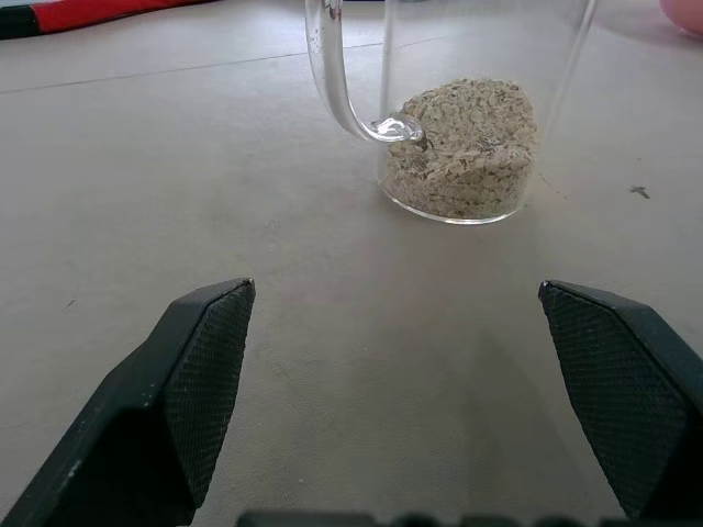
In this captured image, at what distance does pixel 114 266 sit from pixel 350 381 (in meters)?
0.09

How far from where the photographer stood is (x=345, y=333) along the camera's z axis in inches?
5.04

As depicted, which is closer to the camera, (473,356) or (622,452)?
(622,452)

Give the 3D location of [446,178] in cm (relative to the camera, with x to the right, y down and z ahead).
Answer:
(3.2, -3.2, 15.8)

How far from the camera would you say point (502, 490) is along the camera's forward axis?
0.316ft

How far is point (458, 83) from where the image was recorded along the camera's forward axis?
0.488 ft

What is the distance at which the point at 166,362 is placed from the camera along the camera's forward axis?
0.06m

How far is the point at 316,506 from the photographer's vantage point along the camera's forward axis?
0.312 feet

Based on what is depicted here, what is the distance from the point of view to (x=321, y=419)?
0.359 ft

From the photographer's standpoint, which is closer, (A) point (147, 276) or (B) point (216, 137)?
(A) point (147, 276)

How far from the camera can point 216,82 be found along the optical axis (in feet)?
0.87

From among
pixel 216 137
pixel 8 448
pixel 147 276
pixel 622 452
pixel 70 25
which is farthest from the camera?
pixel 70 25

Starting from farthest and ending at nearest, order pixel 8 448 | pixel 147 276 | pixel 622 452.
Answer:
pixel 147 276
pixel 8 448
pixel 622 452

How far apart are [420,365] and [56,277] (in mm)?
124

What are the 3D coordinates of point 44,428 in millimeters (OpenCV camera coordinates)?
(-79, 41, 108)

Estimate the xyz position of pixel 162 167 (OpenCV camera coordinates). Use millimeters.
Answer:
(-88, -44, 195)

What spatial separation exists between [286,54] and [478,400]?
27.8 cm

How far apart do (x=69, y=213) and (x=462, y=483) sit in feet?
0.56

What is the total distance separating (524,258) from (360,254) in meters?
0.06

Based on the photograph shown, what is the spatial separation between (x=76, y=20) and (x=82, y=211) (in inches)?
10.45

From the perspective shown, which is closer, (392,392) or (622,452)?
(622,452)

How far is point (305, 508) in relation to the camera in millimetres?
95

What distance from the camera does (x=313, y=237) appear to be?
0.16 meters
